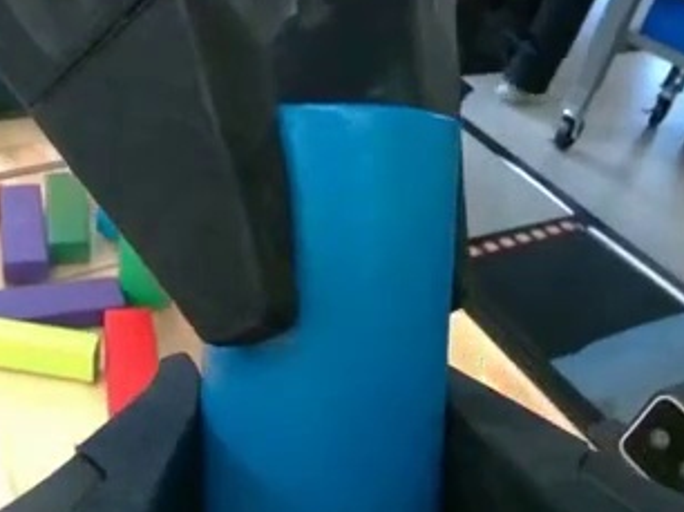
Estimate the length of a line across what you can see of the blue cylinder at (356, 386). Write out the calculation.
Real size ≈ 2.7 cm
Endpoints: (207, 378), (446, 392)
Apparent size = sqrt((446 - 207)^2 + (392 - 378)^2) = 239 px
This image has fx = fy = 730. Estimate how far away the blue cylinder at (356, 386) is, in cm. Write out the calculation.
Depth = focal length * real size / apparent size = 730 * 2.7 / 239 = 8.2 cm
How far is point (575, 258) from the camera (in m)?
1.861
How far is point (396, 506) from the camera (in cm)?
7.9
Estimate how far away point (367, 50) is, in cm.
10.6
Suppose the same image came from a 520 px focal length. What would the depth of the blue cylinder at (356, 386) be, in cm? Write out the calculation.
Depth = focal length * real size / apparent size = 520 * 2.7 / 239 = 5.9 cm
